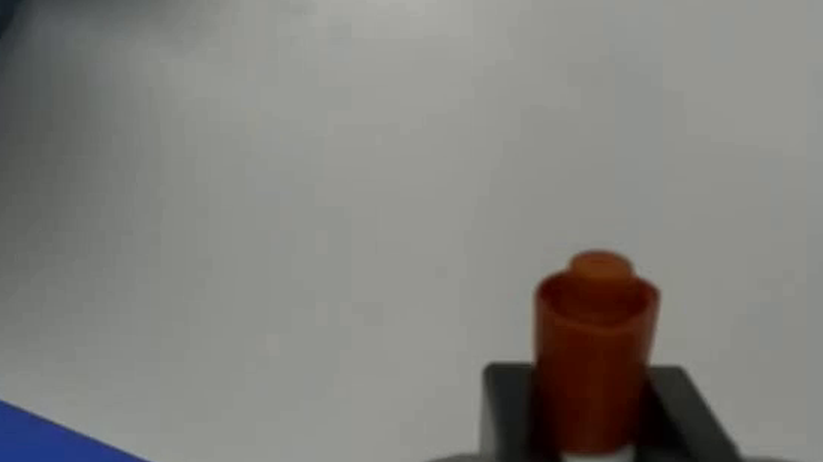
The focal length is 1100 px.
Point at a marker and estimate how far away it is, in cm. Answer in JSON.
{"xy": [597, 304], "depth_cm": 15.4}
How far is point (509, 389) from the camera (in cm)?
15.8
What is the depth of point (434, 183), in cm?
22.5
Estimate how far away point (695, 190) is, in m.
0.228
